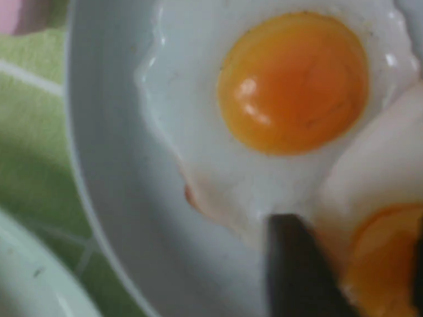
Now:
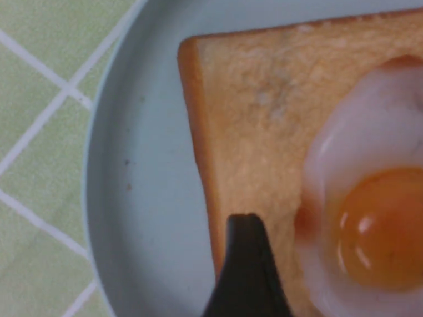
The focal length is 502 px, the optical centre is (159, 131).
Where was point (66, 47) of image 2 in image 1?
out of view
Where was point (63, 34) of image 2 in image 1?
out of view
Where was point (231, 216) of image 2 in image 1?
on the gripper
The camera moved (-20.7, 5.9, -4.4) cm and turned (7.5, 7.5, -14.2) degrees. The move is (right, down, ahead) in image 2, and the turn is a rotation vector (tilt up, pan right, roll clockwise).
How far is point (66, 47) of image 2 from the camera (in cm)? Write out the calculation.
Match in image 1: out of view, so can't triangulate
Depth by eye: about 15.4 cm
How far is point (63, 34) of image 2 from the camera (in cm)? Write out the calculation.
Match in image 1: out of view, so can't triangulate
Depth by eye: about 15.4 cm
